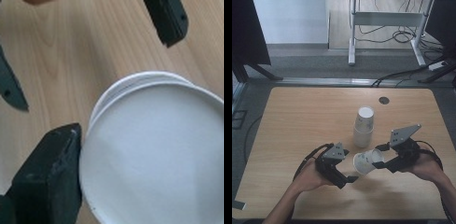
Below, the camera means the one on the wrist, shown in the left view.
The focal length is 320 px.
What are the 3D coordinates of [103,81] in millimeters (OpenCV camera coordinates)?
(-7, -28, 293)

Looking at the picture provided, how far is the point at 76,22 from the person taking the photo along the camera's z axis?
338mm

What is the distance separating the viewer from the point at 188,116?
0.292 feet

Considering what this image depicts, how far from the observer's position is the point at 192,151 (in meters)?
0.09

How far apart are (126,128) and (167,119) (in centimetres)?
1.2

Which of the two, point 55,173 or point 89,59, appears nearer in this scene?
point 55,173

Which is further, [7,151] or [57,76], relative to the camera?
[57,76]

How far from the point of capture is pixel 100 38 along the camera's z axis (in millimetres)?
322

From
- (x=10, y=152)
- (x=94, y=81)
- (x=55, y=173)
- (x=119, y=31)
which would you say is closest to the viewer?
(x=55, y=173)

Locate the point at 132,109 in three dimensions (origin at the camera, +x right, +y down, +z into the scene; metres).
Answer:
(0.006, -0.001, 0.089)

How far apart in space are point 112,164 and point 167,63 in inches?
8.72

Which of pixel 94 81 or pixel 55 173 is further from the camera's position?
pixel 94 81

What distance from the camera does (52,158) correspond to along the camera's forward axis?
79 millimetres

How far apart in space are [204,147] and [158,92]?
0.02 m

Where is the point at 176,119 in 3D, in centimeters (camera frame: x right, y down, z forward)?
(1.8, 0.2, 8.9)

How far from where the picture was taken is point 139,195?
90mm

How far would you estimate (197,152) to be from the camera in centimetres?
8.9

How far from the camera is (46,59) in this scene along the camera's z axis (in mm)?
314

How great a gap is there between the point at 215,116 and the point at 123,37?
0.801 feet

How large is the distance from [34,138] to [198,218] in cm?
19.9

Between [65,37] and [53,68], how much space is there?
4.0cm

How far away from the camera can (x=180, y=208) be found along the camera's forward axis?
0.294ft

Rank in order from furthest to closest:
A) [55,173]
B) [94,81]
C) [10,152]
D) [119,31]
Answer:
[119,31] → [94,81] → [10,152] → [55,173]
